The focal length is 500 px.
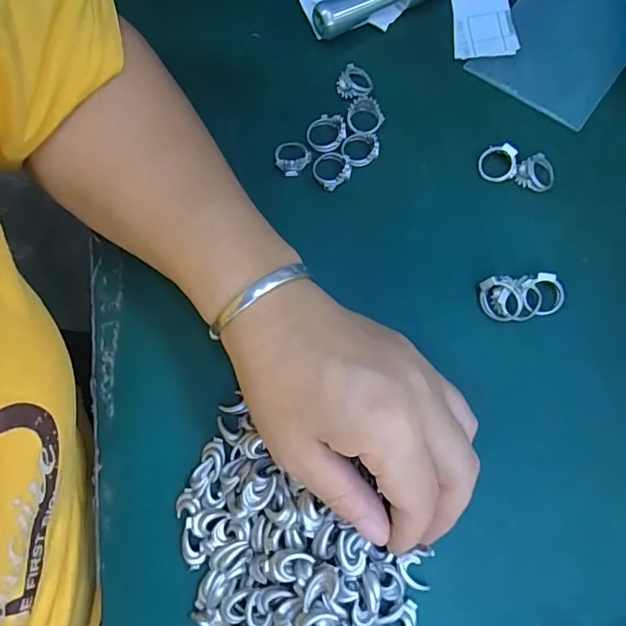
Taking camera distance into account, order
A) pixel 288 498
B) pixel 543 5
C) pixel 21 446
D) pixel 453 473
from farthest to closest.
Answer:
pixel 543 5 → pixel 288 498 → pixel 453 473 → pixel 21 446

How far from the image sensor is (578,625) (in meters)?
0.241

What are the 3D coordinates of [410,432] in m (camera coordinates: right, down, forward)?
(0.036, 0.045, 0.194)

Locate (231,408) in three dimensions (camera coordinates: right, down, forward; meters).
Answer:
(-0.042, 0.049, 0.255)

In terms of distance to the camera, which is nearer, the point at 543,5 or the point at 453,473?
the point at 453,473

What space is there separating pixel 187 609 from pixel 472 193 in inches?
10.31

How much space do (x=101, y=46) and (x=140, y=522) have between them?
227mm

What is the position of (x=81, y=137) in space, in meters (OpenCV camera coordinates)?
(-0.108, -0.082, 0.218)

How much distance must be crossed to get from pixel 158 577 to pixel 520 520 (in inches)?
6.88

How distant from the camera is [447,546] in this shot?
24.7 cm

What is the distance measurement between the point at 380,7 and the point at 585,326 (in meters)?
0.231

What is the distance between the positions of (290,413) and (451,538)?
0.364 ft

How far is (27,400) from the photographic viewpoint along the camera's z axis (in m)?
0.190

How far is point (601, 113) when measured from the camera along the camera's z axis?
0.999 feet

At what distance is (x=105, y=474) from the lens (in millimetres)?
251

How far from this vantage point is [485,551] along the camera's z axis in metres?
0.246

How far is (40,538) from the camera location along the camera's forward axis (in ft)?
0.663

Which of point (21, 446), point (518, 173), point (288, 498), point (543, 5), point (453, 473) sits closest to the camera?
point (21, 446)

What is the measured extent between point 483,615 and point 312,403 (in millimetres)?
134

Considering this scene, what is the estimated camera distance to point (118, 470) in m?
0.252

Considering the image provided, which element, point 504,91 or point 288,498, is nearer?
point 288,498

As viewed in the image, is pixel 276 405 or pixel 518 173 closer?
pixel 276 405

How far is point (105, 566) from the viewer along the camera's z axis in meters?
0.240
